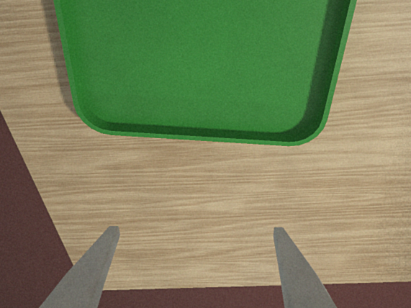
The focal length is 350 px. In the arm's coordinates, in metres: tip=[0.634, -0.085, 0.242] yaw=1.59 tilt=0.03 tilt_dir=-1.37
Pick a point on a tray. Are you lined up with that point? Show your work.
Tray: pixel (205, 55)
Where the gripper would land: (216, 66)
Gap right in the picture ≈ -0.011 m
Gap up in the picture ≈ 0.011 m
Picture right, in the arm's axes = (cos(yaw), sin(yaw)) = (cos(1.59), sin(1.59)) = (-0.019, 1.000)
Picture up, in the arm's axes = (-sin(yaw), cos(yaw)) = (-1.000, -0.019)
Move = gap right * picture right + gap up * picture up = -0.011 * (-0.019, 1.000) + 0.011 * (-1.000, -0.019) = (-0.011, -0.011) m
New position = tip + move = (0.634, -0.085) + (-0.011, -0.011) = (0.623, -0.096) m
Length of the move = sqrt((-0.011)^2 + (-0.011)^2) = 0.016 m
Lined up (within 0.02 m)? 0.016 < 0.02, so yes
